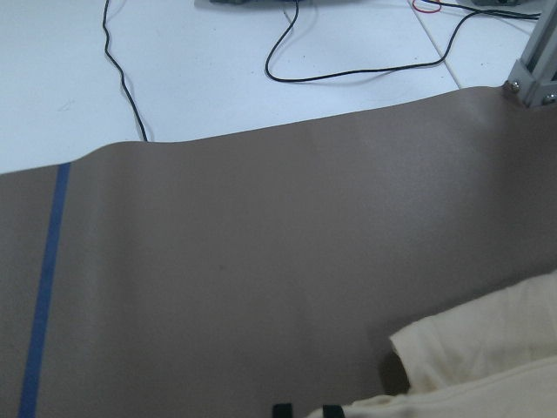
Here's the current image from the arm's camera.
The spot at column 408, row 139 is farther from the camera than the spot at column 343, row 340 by 73 millimetres.
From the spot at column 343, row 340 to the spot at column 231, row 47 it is 467 millimetres.
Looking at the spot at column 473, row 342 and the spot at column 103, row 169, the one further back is the spot at column 103, row 169.
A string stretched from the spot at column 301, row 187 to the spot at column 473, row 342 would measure 151 millimetres.
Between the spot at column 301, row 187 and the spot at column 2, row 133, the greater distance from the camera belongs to the spot at column 2, row 133.
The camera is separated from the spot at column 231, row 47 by 575 millimetres.
